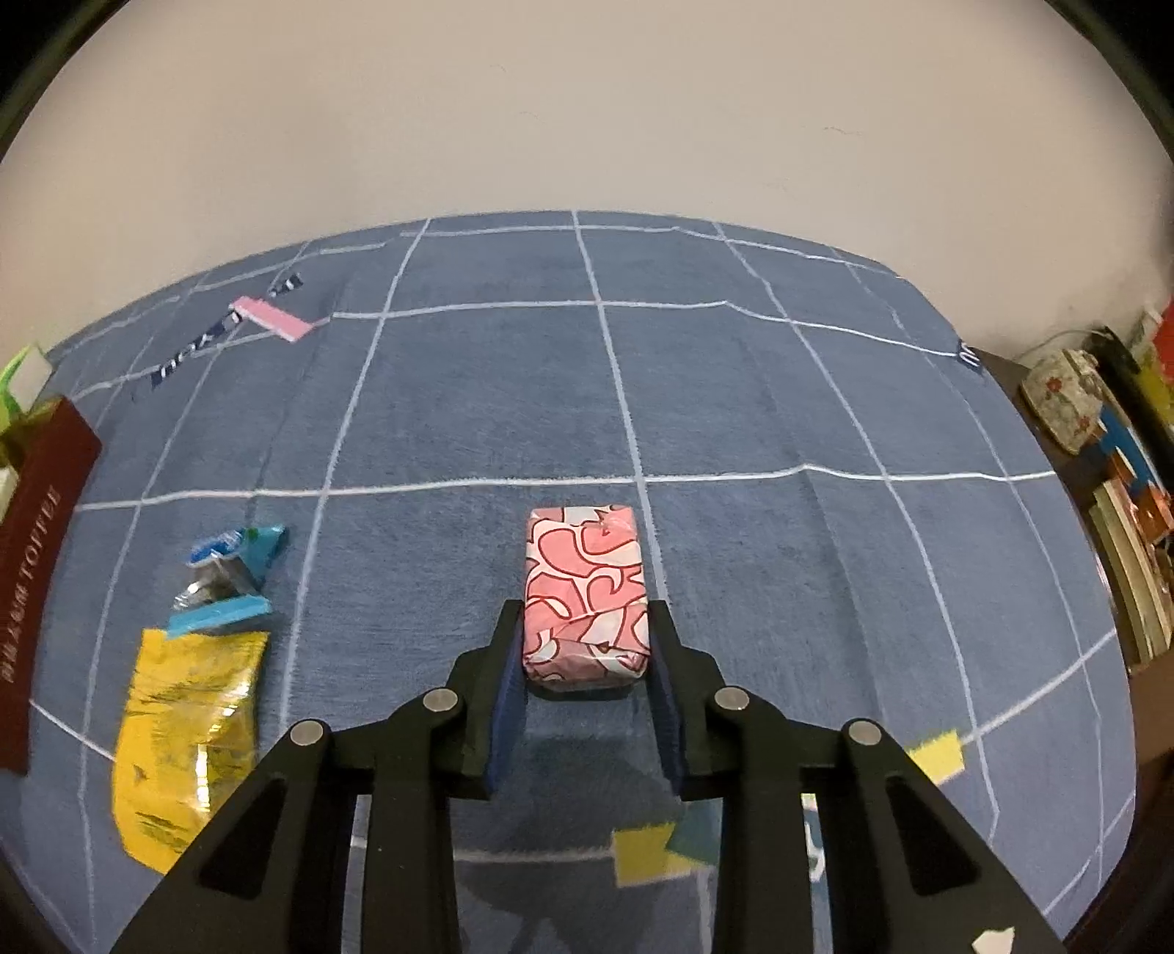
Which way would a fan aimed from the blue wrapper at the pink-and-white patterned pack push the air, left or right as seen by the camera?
right
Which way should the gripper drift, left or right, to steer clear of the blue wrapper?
right
